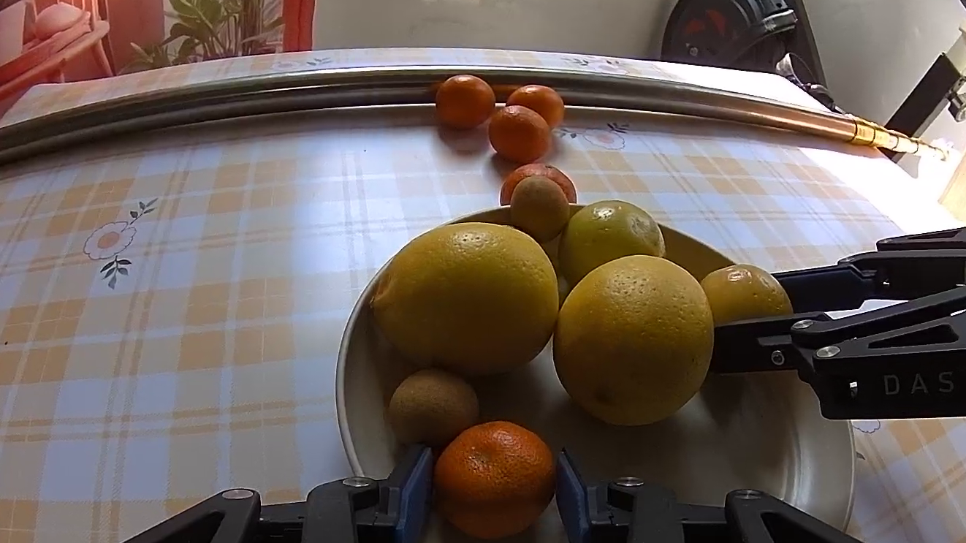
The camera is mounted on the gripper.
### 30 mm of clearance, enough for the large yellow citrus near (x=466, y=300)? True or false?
False

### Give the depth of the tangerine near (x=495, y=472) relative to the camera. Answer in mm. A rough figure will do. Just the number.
139

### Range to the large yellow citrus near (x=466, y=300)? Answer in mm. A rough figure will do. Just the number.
172

